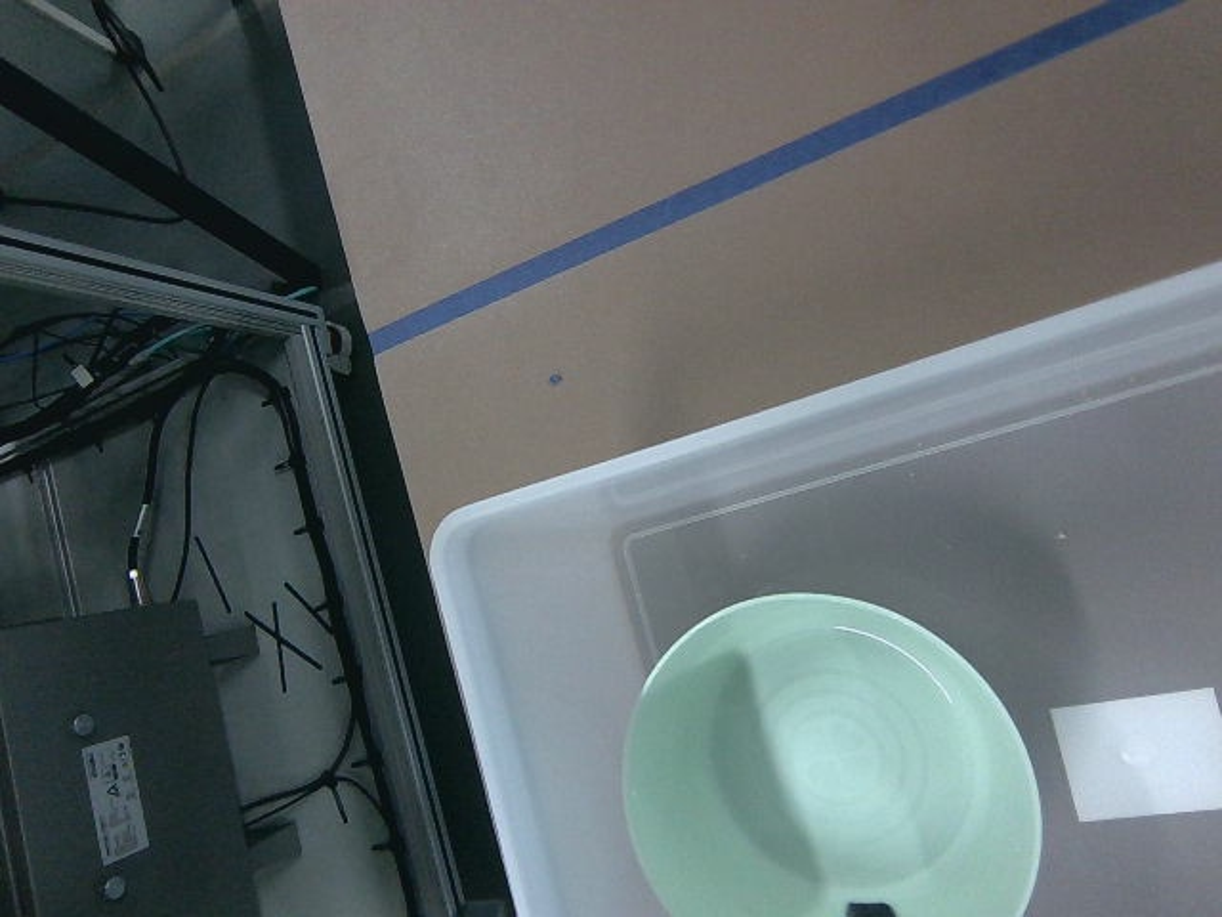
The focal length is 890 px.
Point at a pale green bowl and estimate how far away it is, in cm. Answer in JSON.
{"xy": [831, 767], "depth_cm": 30.1}
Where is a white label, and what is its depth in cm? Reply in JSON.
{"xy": [1137, 751], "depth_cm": 26.7}
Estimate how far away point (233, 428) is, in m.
1.347
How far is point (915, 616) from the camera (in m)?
0.292
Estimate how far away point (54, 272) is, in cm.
94.9
